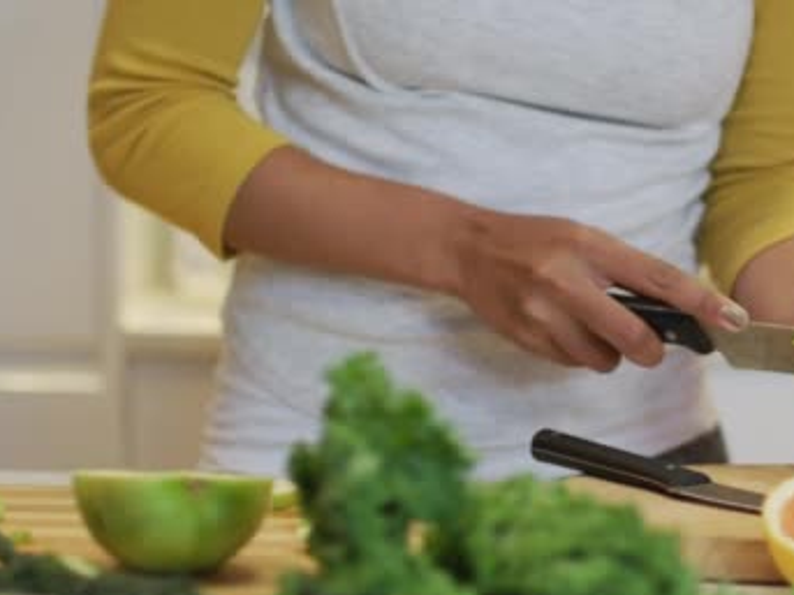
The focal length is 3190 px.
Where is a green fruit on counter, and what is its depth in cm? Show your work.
Location: (172, 517)
Edges: (82, 512), (260, 519)
Size in pixels = √((260 − 82)² + (519 − 512)²) = 178 px
True size ≈ 8.2 cm
Depth = focal length × true size / size in pixels = 3190 × 8.2 / 178 = 147.0 cm
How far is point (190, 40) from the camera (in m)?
1.85
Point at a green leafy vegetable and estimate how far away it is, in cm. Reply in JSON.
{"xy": [538, 577], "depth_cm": 122.9}
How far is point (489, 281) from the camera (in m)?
1.80
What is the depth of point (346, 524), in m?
1.23
